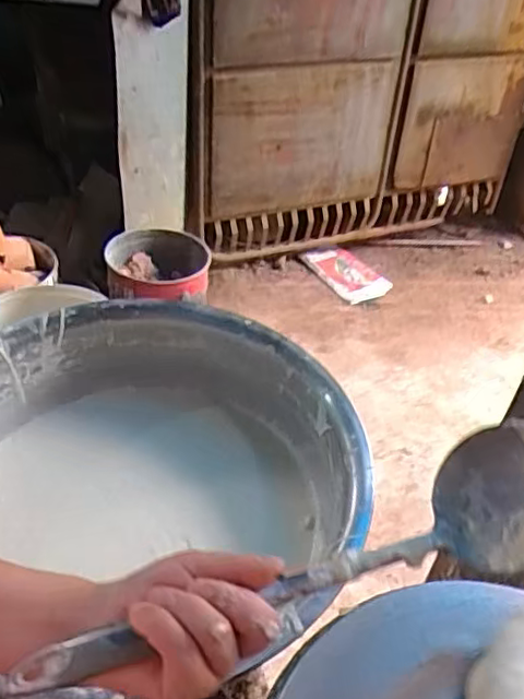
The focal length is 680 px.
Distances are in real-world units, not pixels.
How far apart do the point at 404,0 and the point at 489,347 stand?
43.70 inches

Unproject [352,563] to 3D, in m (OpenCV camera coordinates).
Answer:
(0.053, 0.126, 0.390)

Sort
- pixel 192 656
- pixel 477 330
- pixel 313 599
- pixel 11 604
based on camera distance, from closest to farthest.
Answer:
pixel 192 656 < pixel 11 604 < pixel 313 599 < pixel 477 330

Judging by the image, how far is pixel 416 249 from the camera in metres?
2.78

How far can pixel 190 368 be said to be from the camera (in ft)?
3.43

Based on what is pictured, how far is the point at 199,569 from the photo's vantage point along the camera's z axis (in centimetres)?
37.0

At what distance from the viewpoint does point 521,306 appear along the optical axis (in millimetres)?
2549

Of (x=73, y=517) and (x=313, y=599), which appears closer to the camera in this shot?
(x=313, y=599)

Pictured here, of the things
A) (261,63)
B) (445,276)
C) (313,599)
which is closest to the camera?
(313,599)

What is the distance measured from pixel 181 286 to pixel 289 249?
33.04 inches

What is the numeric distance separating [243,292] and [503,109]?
1.15 m

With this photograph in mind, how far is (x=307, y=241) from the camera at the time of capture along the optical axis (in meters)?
2.64

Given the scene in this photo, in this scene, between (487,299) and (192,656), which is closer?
(192,656)

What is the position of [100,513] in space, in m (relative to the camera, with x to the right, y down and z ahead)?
(-0.227, 0.233, 0.963)

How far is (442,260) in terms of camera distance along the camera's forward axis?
8.977ft

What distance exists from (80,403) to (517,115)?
213.5 centimetres

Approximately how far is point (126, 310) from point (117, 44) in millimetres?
1281

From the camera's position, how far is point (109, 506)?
964mm

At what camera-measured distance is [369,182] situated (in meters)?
2.49

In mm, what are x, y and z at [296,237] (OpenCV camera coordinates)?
(132, -415, 2574)

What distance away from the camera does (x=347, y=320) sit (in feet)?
7.82

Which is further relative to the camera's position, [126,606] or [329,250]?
[329,250]

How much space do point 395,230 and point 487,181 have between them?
1.336ft
